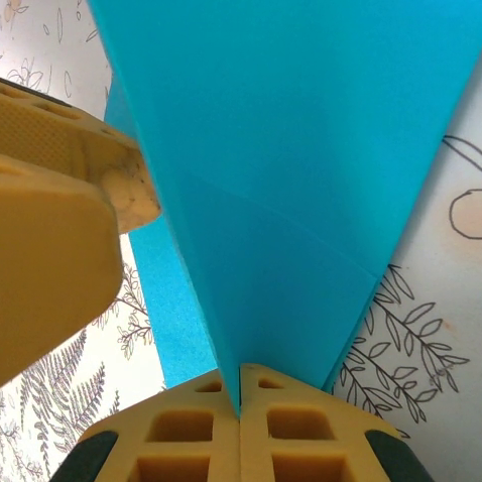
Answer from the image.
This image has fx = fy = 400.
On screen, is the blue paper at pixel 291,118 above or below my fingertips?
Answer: The blue paper at pixel 291,118 appears above the fingertips in the picture.
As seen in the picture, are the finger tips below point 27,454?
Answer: No.
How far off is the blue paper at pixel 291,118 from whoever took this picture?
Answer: It's roughly 7.3 centimetres from the lens.
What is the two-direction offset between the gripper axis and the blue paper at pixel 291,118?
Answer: Shift it 0.9 centimetres to the right and 6.0 centimetres up.
